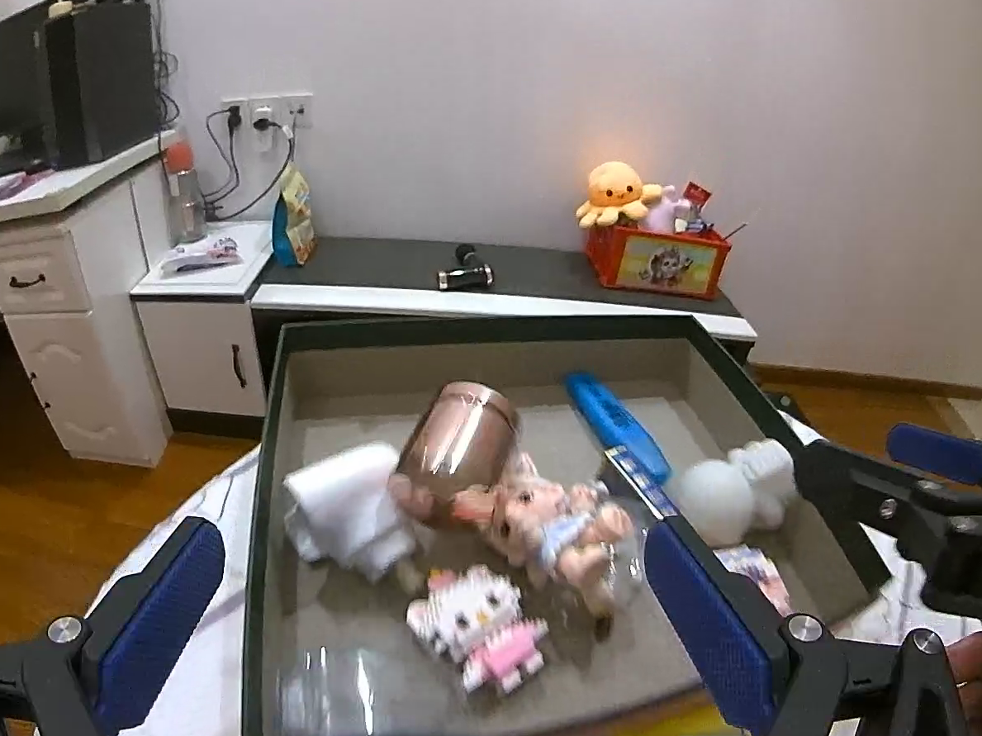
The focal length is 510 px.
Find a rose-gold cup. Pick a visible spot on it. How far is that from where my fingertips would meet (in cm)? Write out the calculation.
Where the fingertips would meet: pixel (428, 505), depth ≈ 13.1 cm
Rose-gold cup: pixel (462, 443), depth ≈ 20.6 cm
Ahead = object depth − fingertip depth = 20.6 − 13.1 = 7.5 cm
Right of the fingertips ≈ 1.4 cm
Down from the fingertips ≈ -0.6 cm
Straight-line distance = √(ahead² + right² + down²) = √(7.5² + 1.4² + (-0.6)²) = 7.7 cm
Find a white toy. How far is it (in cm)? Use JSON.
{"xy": [737, 495], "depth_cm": 21.8}
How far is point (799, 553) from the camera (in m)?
0.213
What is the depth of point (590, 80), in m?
1.053
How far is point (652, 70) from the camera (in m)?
1.020
